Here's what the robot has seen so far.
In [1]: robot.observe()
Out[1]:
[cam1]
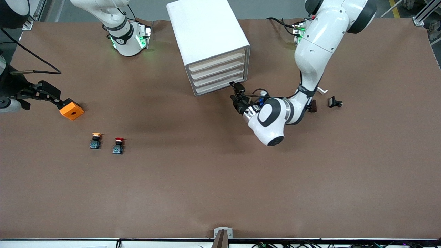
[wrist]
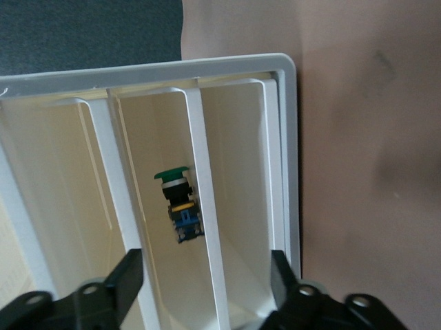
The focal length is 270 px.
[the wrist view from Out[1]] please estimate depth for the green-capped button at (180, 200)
0.284 m
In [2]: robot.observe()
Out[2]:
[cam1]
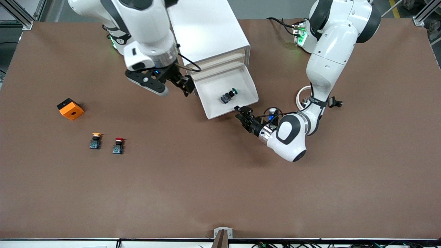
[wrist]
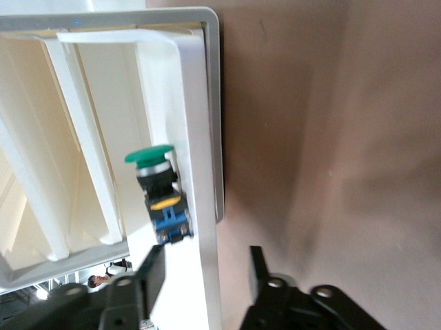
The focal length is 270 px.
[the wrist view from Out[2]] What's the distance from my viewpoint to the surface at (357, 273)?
0.169 m
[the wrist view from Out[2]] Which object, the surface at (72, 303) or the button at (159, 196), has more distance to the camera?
the button at (159, 196)
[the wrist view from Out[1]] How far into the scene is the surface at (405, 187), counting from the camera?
0.152 m
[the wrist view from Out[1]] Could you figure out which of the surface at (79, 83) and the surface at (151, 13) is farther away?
the surface at (151, 13)
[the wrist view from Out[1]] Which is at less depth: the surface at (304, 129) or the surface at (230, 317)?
the surface at (304, 129)
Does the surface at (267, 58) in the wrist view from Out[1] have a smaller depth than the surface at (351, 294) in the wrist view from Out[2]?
no
